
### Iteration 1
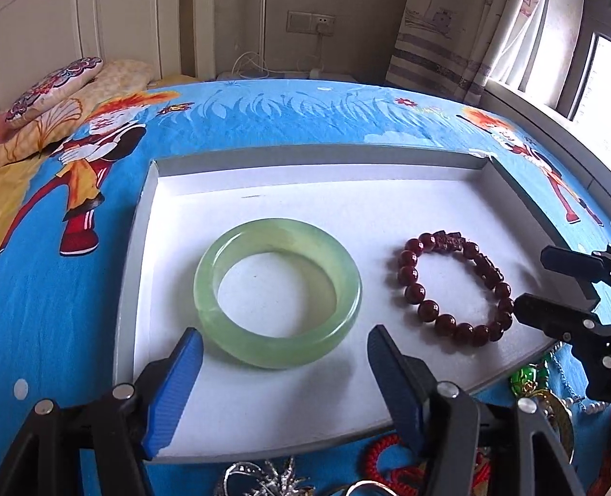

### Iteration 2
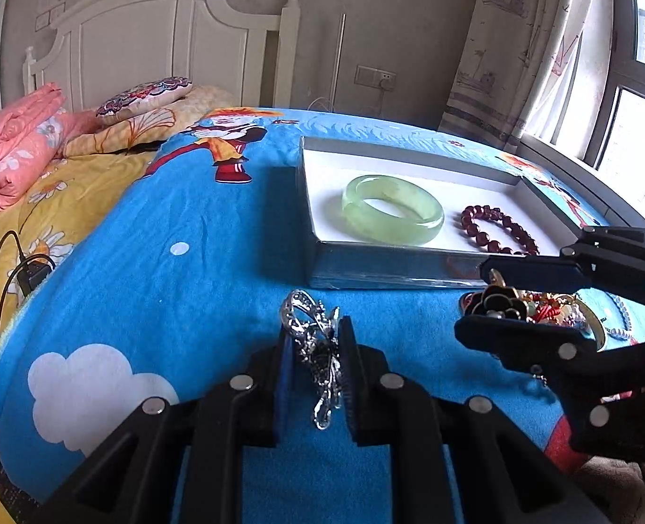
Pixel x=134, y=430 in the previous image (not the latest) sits 0.057 m from the camera.
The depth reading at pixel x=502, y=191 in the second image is 0.321 m.
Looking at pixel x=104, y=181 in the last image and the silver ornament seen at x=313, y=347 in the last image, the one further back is pixel x=104, y=181 in the last image.
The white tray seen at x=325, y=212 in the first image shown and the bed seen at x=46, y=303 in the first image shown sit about 0.189 m from each other.
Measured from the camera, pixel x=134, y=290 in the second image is 0.138 m away.
